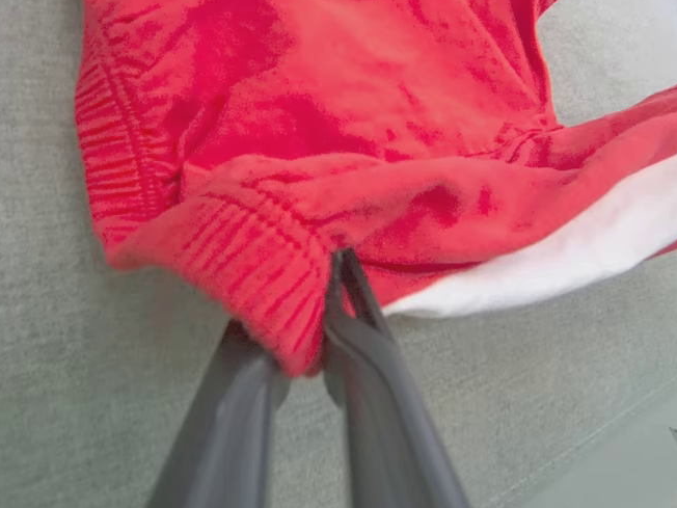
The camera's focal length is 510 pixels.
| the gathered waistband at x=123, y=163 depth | 14.4 cm |
